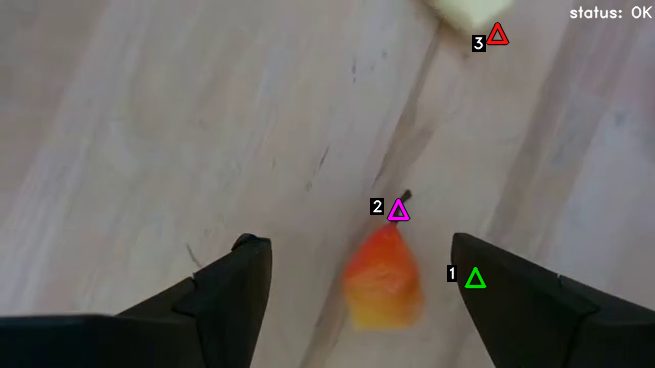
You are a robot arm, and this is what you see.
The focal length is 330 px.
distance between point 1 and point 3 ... 100 millimetres
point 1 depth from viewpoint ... 91 millimetres
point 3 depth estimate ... 133 millimetres
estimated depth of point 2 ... 128 millimetres
